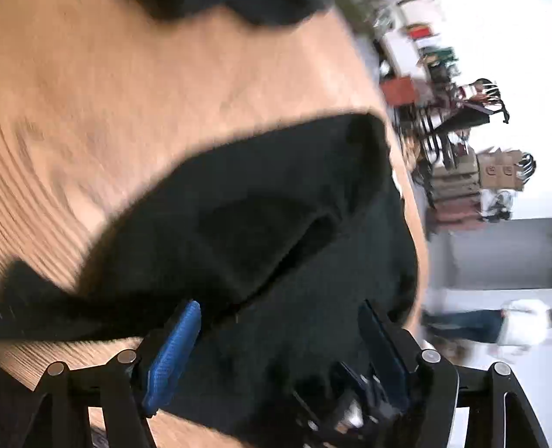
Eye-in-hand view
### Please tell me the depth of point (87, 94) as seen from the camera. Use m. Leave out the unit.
0.117

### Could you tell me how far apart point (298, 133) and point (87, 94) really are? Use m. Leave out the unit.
0.185

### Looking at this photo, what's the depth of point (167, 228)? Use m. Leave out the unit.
0.152

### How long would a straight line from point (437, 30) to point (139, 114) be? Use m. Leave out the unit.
2.600

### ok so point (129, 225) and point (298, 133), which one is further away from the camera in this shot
point (298, 133)

